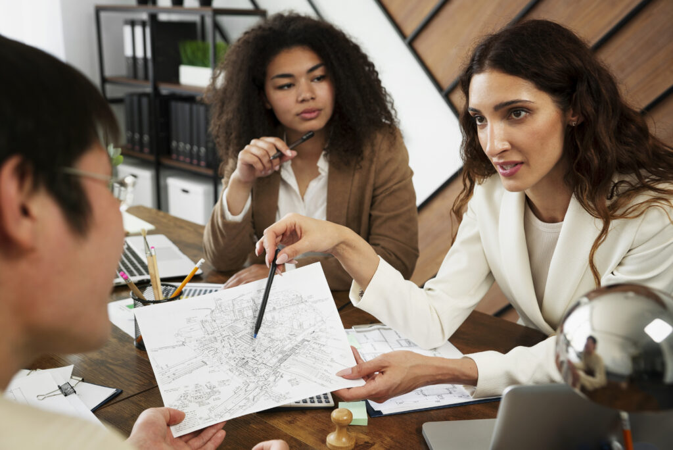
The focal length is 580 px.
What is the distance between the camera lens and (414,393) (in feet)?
3.52

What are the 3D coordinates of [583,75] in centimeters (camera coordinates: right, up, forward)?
(53, 32, 124)

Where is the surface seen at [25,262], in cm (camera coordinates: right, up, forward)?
(-29, -4, 53)

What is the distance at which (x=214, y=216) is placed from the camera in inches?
69.4

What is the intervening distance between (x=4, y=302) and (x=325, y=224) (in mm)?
811

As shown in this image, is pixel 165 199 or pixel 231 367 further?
pixel 165 199

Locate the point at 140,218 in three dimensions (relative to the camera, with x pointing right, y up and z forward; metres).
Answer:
(-0.71, 0.02, 2.09)

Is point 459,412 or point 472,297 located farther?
point 472,297

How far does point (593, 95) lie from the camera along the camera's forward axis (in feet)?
4.09

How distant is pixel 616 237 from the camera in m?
1.26

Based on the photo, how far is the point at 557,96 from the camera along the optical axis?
125 centimetres

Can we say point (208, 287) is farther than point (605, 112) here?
Yes

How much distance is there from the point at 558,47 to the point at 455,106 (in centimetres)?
148

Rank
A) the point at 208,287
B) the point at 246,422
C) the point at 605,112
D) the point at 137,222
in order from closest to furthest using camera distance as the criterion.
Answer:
the point at 246,422
the point at 605,112
the point at 208,287
the point at 137,222

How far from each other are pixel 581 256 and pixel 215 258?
98 cm

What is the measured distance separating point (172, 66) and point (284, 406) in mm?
3039

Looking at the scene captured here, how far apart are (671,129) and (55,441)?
2300 millimetres

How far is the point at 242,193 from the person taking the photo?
1.76 meters

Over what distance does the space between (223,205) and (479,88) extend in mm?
855

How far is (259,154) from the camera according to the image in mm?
1708

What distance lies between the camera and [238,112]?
1.91 metres

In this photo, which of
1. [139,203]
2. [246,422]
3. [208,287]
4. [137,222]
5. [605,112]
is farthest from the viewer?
[139,203]

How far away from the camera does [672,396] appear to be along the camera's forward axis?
0.50 m
